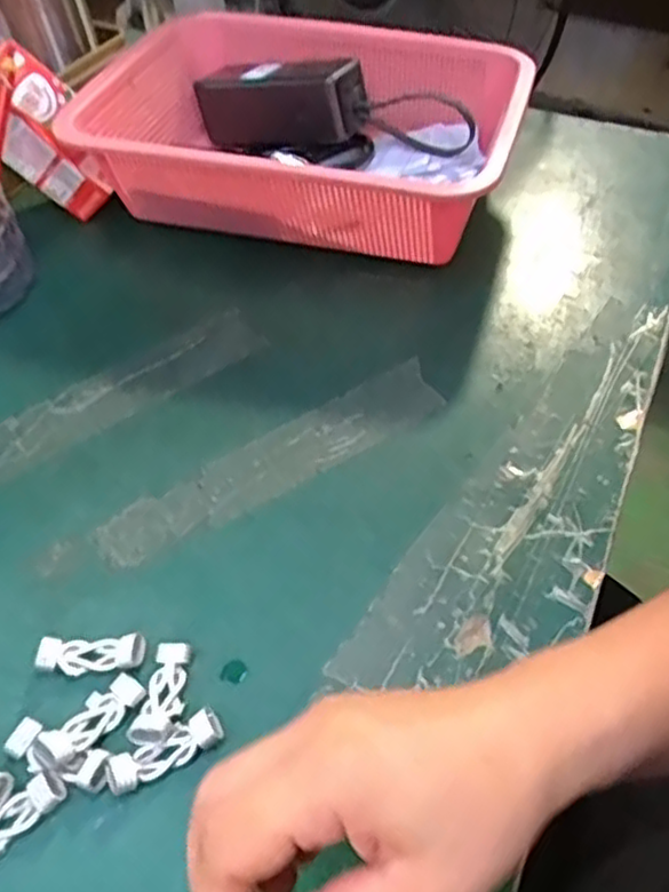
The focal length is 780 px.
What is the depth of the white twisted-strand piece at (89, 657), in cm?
34.4
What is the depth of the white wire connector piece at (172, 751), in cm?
31.7
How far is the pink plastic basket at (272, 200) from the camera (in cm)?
58.6
